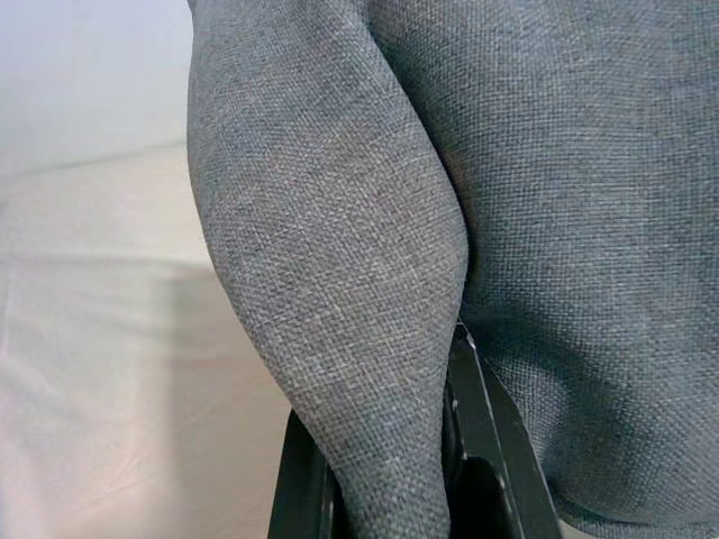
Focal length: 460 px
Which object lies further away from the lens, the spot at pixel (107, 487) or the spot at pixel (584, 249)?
the spot at pixel (107, 487)
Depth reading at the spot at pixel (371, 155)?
73 mm
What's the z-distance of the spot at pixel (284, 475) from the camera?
62 mm
